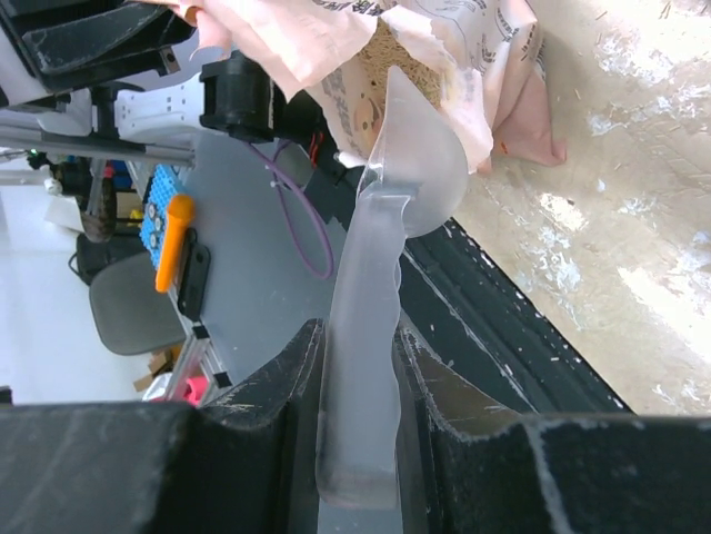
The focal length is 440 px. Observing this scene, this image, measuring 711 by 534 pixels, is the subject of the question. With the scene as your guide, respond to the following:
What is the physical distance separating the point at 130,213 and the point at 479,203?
196.3 centimetres

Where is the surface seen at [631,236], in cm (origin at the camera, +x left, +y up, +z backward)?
(-20.1, 2.8, -32.6)

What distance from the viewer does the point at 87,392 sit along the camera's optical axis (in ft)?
6.99

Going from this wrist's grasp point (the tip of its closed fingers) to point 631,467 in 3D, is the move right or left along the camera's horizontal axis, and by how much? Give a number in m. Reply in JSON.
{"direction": "right", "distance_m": 0.021}

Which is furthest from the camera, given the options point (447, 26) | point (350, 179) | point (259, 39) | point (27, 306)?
point (27, 306)

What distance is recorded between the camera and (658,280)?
1.037ft

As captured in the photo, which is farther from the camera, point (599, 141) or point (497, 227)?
point (497, 227)

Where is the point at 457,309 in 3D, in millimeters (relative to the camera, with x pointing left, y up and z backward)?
(-92, -35, -433)

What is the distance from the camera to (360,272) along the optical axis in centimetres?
14.3

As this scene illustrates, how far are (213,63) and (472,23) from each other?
297 millimetres

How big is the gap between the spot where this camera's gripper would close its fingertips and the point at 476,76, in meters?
0.20

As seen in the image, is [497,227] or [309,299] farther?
[309,299]

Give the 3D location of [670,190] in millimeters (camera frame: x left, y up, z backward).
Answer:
(-217, 59, -307)

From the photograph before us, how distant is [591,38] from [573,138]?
7.5cm

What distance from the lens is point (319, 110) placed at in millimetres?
535

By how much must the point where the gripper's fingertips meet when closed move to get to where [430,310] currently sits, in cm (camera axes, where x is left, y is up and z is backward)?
(-7.0, -2.0, -30.3)

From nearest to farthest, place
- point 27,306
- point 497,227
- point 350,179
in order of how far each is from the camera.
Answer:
1. point 497,227
2. point 350,179
3. point 27,306

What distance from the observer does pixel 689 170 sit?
298 millimetres

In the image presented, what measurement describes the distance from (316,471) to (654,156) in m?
0.33

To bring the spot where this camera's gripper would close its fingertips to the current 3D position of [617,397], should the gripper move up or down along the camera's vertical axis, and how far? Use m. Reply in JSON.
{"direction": "down", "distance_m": 0.079}

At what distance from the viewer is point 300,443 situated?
0.272ft

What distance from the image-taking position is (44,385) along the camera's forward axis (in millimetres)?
2054

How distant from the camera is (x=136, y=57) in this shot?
291 mm

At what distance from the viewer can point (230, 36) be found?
211 millimetres

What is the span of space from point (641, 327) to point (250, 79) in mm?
427

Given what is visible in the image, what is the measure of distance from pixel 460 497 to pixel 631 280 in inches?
13.12

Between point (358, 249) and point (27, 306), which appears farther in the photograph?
point (27, 306)
